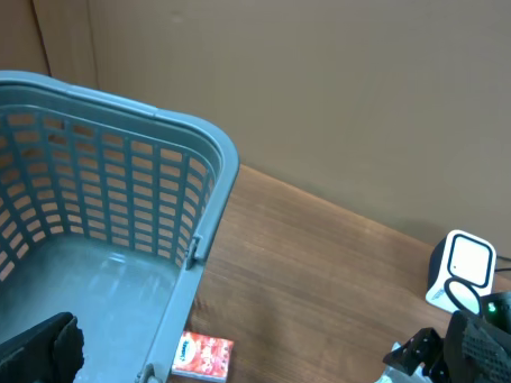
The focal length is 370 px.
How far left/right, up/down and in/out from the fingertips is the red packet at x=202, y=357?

left 0.081 metres / down 0.317 metres / forward 0.266 metres

